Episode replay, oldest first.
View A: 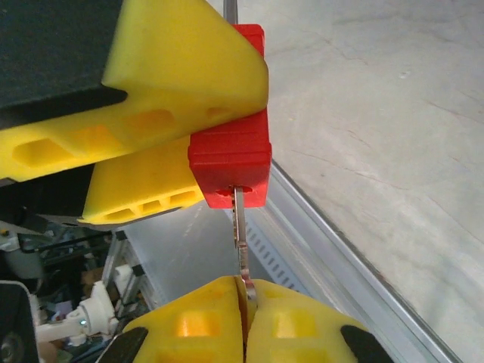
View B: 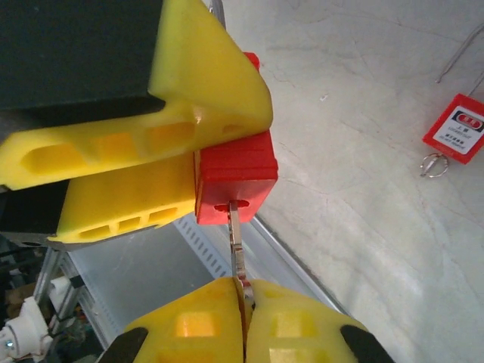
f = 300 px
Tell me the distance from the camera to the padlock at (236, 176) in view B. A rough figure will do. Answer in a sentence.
The camera is 74 millimetres from the padlock at (236, 176) in view B.
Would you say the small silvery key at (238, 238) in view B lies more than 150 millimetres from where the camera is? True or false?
false
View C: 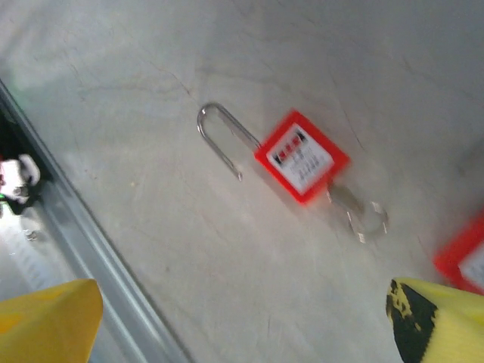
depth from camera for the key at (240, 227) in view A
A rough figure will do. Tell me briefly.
Its depth is about 81 millimetres.
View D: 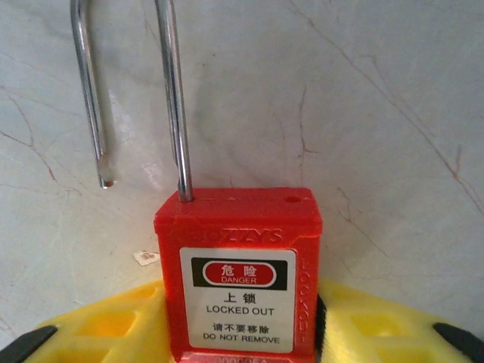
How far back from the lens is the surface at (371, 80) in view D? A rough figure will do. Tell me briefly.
Roughly 72 millimetres.
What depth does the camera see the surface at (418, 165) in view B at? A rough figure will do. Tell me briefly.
Depth: 275 millimetres.
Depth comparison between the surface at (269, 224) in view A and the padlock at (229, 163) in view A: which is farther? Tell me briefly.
I think the surface at (269, 224) in view A.
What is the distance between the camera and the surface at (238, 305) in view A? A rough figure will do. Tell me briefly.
Around 73 millimetres.
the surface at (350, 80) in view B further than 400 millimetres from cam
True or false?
false
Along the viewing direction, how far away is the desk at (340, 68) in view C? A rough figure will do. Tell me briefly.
Depth: 181 millimetres.
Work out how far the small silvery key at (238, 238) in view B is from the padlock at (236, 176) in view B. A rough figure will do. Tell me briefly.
Somewhere around 21 millimetres.
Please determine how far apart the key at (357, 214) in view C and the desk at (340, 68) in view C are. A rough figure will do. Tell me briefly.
Roughly 90 millimetres.
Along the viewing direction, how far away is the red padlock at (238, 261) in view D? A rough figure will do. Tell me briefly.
Close to 68 millimetres.
